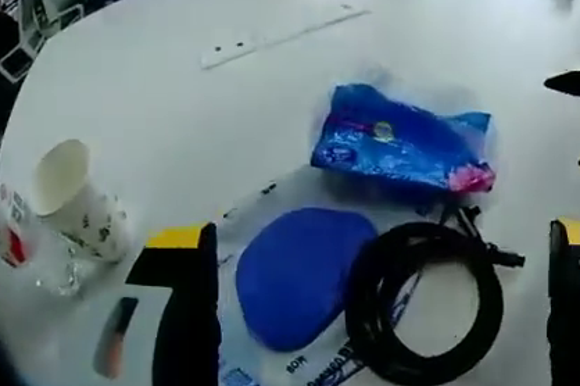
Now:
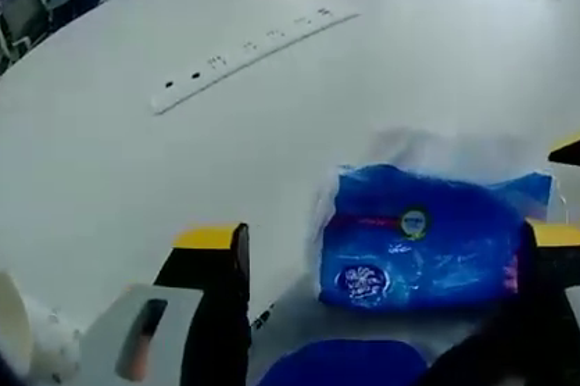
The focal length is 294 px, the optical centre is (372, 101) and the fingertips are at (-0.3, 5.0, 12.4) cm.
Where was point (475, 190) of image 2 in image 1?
[430, 117]
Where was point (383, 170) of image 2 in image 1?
[365, 88]
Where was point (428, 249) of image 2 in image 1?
[391, 148]
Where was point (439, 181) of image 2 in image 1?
[404, 104]
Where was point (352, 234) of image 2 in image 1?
[340, 129]
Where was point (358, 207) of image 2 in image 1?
[346, 111]
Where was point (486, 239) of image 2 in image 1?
[436, 151]
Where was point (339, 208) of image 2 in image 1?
[333, 108]
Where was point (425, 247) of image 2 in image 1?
[389, 147]
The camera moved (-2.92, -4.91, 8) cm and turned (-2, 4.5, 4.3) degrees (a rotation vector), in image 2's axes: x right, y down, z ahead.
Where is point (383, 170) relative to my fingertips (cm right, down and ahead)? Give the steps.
In image 1: (365, 88)
Lens distortion: small
Without the rotation = (365, 88) rotated by (2, -4.5, -4.3) degrees = (340, 79)
Shift in y = 79 - 170 = -91 px
Pixels from centre = 79 - 101 = -22 px
Depth = (focal length * move down - pixels from centre * move ahead) / shift = (294 * (-4.91) - (-22) * 8) / (-91) = (-1443.54 - (-176)) / (-91) = -1267.54 / (-91) = 13.9 cm
Right of the camera = (x - centre x) * depth / focal length = (383 - 372) * 13.9 / 294 = 0.5 cm
Down from the camera = (y - centre y) * depth / focal length = (170 - 101) * 13.9 / 294 = 3.3 cm
From the fingertips = (right, down, depth) - fingertips = (0.5, 3.3, 13.9) - (-0.3, 5.0, 12.4) = (0.8, -1.7, 1.5) cm
Between the fingers? maybe
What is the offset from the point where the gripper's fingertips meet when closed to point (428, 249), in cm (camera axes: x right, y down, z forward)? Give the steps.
In image 1: (391, 148)
Lens distortion: too large to triangulate
Estimated depth ~ 13.1 cm
Right of the camera ~ 2.7 cm
Down from the camera ~ 7.3 cm
From the fingertips = (right, down, depth) - fingertips = (2.7, 7.3, 13.1) - (-0.3, 5.0, 12.4) = (3.0, 2.3, 0.7) cm
Between the fingers? no
